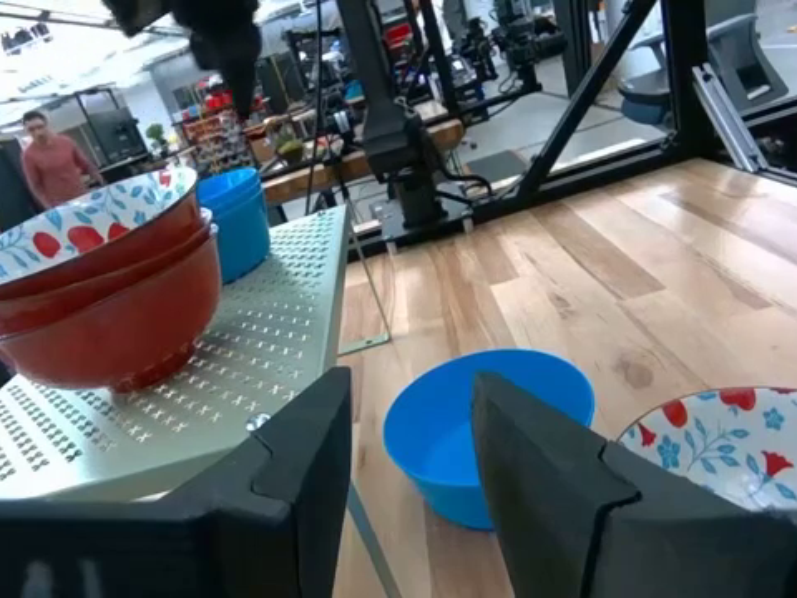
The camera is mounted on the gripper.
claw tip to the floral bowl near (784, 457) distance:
219 mm
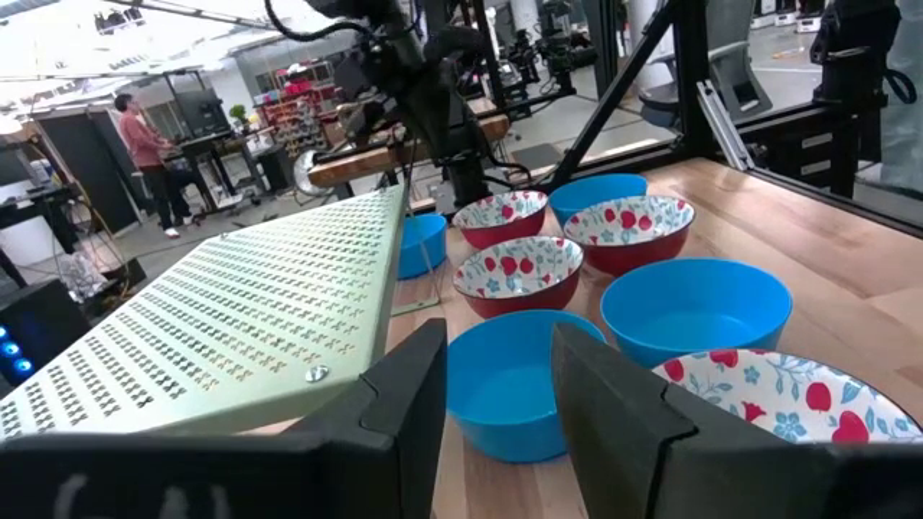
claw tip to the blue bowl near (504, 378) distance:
272 mm
